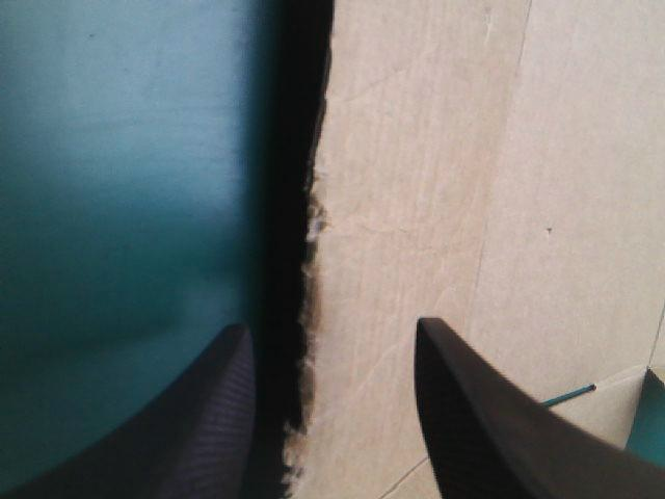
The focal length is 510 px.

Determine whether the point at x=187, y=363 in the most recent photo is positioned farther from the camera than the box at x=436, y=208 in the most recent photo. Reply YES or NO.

NO

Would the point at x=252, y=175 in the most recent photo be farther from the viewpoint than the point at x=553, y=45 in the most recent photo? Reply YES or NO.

NO

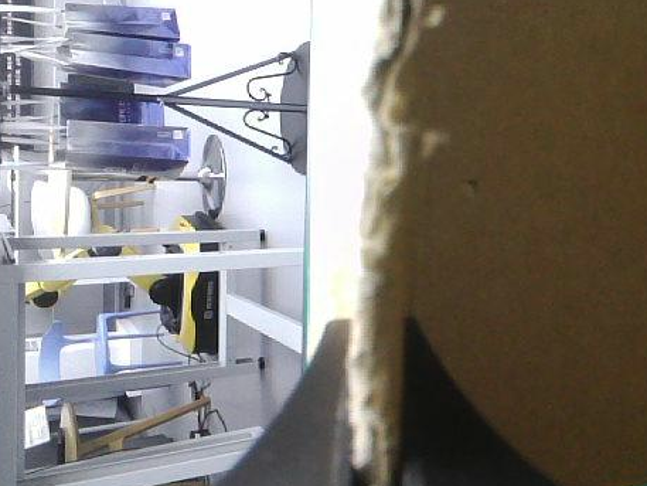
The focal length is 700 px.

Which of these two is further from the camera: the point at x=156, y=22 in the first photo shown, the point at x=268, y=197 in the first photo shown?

the point at x=268, y=197 in the first photo shown

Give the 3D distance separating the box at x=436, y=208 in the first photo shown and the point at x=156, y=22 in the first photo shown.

10.2 cm

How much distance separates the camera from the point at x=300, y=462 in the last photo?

7.8 cm

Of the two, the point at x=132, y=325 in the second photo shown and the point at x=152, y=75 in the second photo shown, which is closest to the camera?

the point at x=152, y=75 in the second photo shown

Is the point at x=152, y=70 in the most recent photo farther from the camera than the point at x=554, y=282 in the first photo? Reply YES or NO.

YES

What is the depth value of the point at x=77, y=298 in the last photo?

467.4 cm

